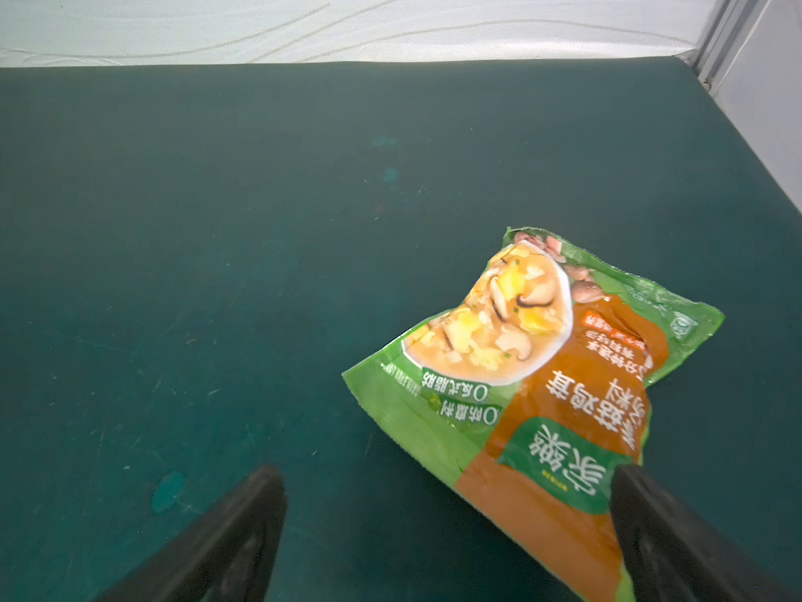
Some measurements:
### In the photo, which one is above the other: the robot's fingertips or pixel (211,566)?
the robot's fingertips

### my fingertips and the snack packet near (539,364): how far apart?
approx. 81 mm

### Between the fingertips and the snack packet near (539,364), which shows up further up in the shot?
the snack packet near (539,364)

